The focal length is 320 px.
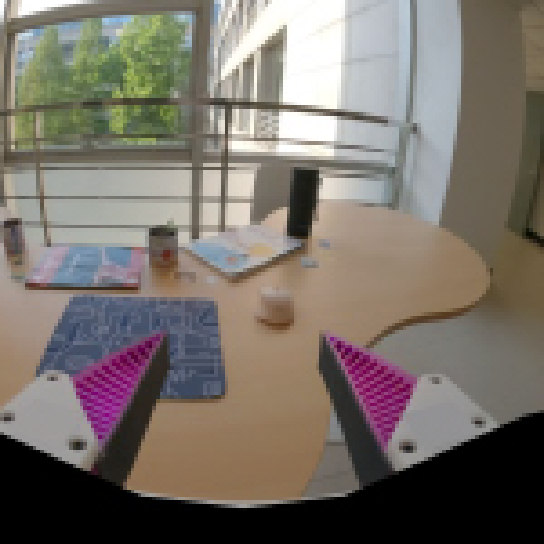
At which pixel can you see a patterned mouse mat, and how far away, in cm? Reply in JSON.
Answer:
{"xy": [125, 320], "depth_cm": 53.4}

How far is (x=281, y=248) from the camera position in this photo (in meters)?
0.869

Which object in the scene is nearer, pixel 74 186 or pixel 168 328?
pixel 168 328

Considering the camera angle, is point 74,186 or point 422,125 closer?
point 74,186

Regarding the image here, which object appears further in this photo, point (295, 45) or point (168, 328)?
point (295, 45)

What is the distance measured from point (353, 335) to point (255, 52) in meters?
2.496

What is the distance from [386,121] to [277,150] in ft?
2.780

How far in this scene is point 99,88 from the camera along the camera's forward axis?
1581mm

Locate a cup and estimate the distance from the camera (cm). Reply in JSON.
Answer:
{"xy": [161, 248], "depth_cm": 69.1}

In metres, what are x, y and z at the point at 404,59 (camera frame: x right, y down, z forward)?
(1.093, -1.585, 1.908)

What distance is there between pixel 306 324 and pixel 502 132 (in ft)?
7.303

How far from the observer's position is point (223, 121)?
181.4 cm

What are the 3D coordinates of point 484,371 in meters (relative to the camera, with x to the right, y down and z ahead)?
(1.529, 0.788, 1.800)

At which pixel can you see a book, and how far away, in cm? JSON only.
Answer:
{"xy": [85, 270], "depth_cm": 65.2}

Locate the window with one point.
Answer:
(110,63)

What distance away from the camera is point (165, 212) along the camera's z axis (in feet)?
6.722

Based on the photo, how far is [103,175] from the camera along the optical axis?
6.003ft

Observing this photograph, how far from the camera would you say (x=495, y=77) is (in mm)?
1474

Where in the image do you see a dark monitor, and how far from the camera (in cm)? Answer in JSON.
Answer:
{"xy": [302, 197], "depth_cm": 91.3}

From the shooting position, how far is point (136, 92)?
5.430 ft

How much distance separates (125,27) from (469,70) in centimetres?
230.7

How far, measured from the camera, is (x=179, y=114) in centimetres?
176.6
